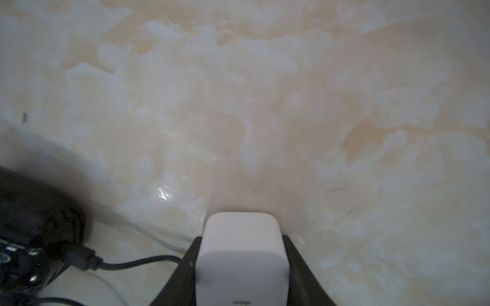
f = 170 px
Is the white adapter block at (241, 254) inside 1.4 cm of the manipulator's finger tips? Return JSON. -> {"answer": false}
